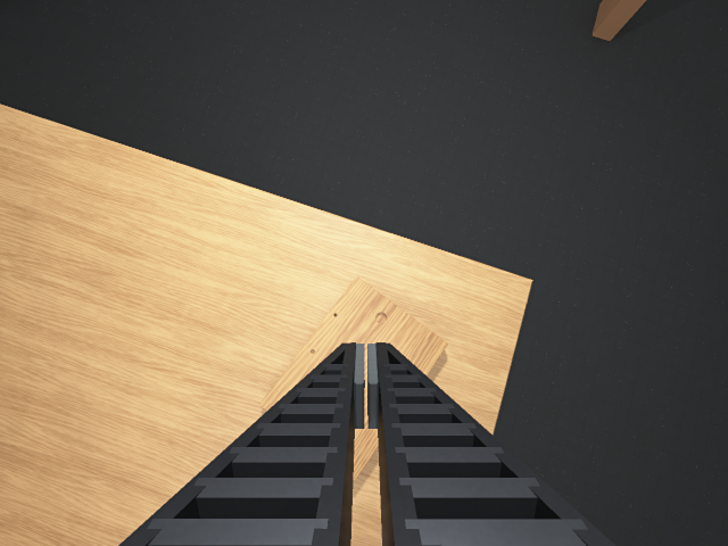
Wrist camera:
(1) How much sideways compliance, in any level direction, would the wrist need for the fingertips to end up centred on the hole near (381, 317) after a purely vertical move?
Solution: 0.034 m
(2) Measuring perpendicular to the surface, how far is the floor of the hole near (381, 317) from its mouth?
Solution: 0.004 m
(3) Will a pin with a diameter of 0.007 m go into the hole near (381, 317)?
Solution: yep
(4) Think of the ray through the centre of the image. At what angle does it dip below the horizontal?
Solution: 81°
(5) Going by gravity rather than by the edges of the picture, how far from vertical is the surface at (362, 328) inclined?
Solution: 90°
